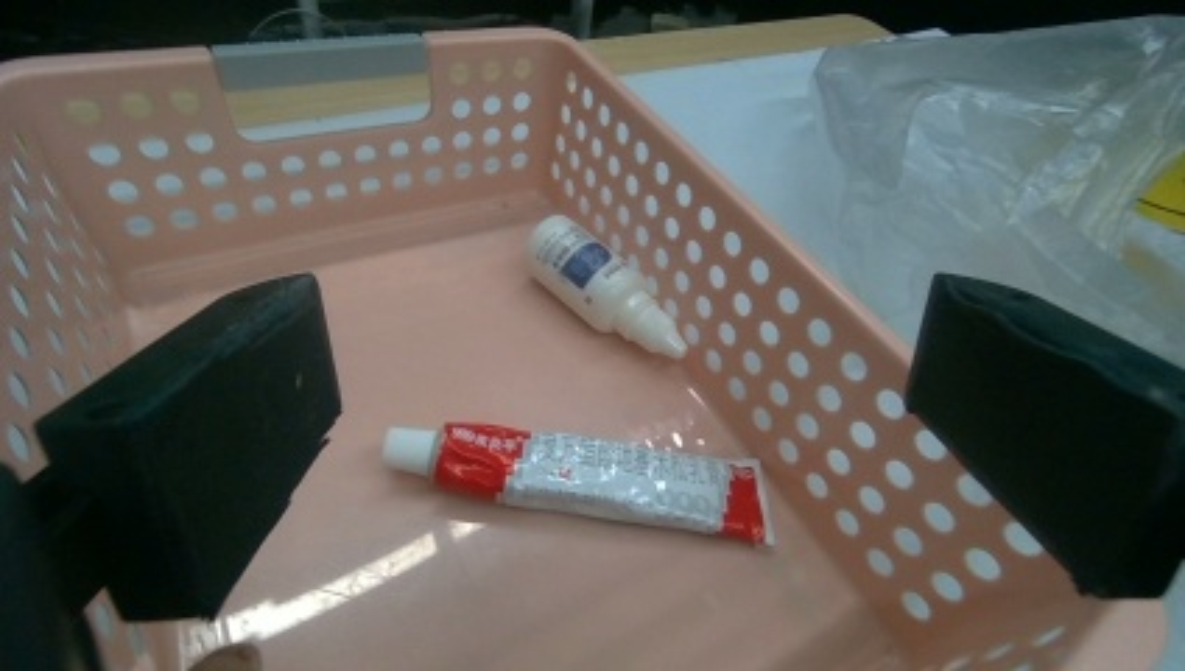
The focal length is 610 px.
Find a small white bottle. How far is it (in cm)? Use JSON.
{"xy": [591, 278], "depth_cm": 24.9}
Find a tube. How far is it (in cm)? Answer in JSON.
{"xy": [585, 476], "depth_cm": 20.2}
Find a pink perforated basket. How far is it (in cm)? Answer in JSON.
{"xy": [166, 211], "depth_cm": 23.5}
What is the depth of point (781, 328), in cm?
20.3
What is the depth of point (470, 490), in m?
0.198
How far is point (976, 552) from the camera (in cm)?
16.3
